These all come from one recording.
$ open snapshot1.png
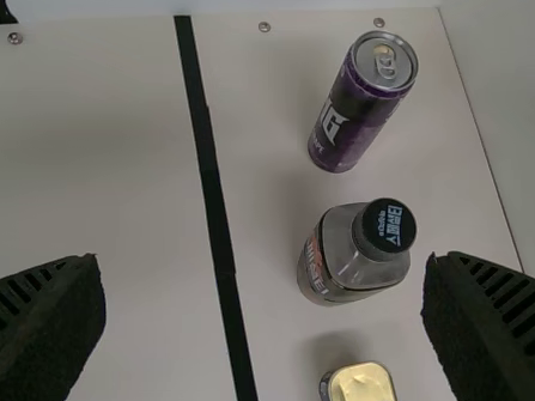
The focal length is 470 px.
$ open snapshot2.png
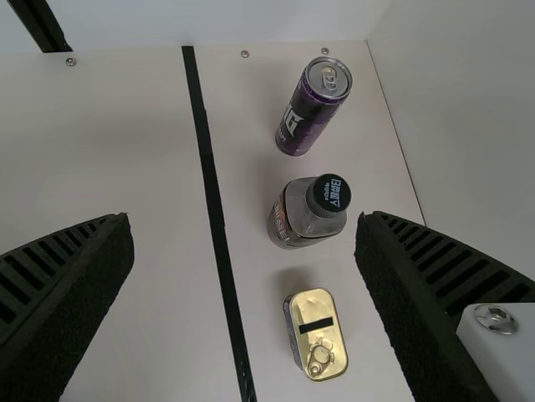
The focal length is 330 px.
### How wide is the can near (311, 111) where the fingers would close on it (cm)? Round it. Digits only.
5

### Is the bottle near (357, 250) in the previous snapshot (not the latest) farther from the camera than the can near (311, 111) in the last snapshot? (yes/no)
No.

